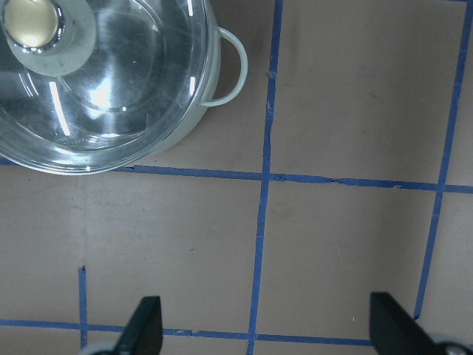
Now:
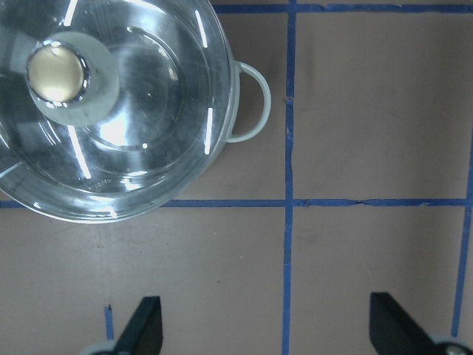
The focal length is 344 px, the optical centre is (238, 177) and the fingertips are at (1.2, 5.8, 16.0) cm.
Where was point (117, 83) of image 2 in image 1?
[94, 36]
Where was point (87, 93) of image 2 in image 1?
[62, 41]
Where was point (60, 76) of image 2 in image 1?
[35, 22]
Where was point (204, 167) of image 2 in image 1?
[177, 128]
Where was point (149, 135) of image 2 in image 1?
[130, 99]
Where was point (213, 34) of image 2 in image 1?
out of view
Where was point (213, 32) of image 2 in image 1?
out of view
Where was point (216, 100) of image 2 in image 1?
[193, 63]
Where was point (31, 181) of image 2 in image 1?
[6, 130]
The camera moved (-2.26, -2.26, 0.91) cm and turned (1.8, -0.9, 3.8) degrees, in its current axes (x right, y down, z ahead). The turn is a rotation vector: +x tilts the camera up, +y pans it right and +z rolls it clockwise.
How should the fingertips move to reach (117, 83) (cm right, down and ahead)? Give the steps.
Same point in image 1: (94, 36)
Lens distortion: small
With the camera's turn undone = (94, 36) rotated by (-1.8, 0.9, -3.8) degrees = (93, 59)
Parallax in x = 93 − 117 = -24 px
Pixels from centre = 93 − 238 = -145 px
Depth = (focal length × move right − pixels from centre × move ahead) ÷ parallax = (344 × (-2.26) − (-145) × 0.91) ÷ (-24) = (-777.44 − (-131.95)) ÷ (-24) = -645.49 ÷ (-24) = 26.9 cm
Right of the camera = (x − centre x) × depth ÷ focal length = (117 − 238) × 26.9 ÷ 344 = -9.5 cm
Down from the camera = (y − centre y) × depth ÷ focal length = (83 − 177) × 26.9 ÷ 344 = -7.4 cm
Offset = (right, down, depth) − fingertips = (-9.5, -7.4, 26.9) − (1.2, 5.8, 16.0) = (-10.7, -13.2, 10.9) cm
Between the fingers? no
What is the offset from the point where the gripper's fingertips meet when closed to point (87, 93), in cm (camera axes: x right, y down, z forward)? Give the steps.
Same point in image 1: (62, 41)
Lens distortion: small
With the camera's turn undone = (62, 41) rotated by (-1.8, 0.9, -3.8) degrees = (63, 66)
Parallax in y = 66 − 93 = -27 px
Pixels from centre = 66 − 177 = -111 px
Depth = (focal length × move down − pixels from centre × move ahead) ÷ parallax = (344 × (-2.26) − (-111) × 0.91) ÷ (-27) = (-777.44 − (-101.01)) ÷ (-27) = -676.43 ÷ (-27) = 25.1 cm
Right of the camera = (x − centre x) × depth ÷ focal length = (87 − 238) × 25.1 ÷ 344 = -11.0 cm
Down from the camera = (y − centre y) × depth ÷ focal length = (93 − 177) × 25.1 ÷ 344 = -6.1 cm
Offset = (right, down, depth) − fingertips = (-11.0, -6.1, 25.1) − (1.2, 5.8, 16.0) = (-12.2, -11.9, 9.1) cm
Between the fingers? no
